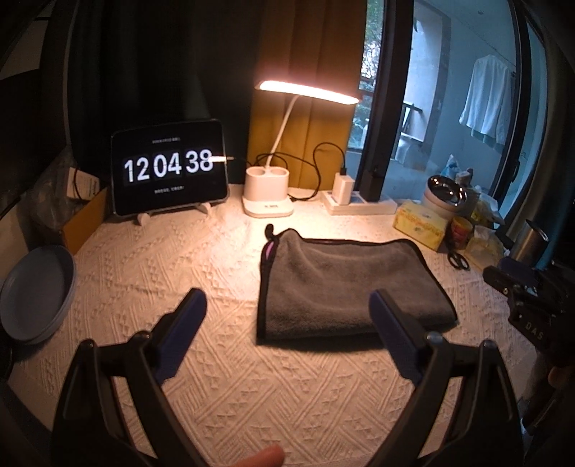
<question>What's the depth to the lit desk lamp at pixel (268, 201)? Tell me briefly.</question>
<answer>Somewhere near 46.1 cm.</answer>
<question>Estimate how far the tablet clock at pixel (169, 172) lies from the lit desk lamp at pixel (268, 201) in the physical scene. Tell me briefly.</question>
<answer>About 21.7 cm, straight-line.</answer>
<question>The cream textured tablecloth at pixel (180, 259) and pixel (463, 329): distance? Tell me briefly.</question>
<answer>roughly 45.9 cm</answer>
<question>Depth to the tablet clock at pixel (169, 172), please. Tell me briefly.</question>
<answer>The tablet clock at pixel (169, 172) sits about 38.4 cm away.</answer>
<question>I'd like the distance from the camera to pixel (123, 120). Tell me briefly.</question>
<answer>Maybe 35.3 cm.</answer>
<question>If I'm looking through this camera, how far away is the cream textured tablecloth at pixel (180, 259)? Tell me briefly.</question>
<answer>The cream textured tablecloth at pixel (180, 259) sits about 30.8 cm away.</answer>
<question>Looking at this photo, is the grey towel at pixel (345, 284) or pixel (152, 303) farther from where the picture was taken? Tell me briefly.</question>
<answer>That's the grey towel at pixel (345, 284).</answer>
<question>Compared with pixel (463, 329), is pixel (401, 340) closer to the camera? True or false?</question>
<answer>True.</answer>
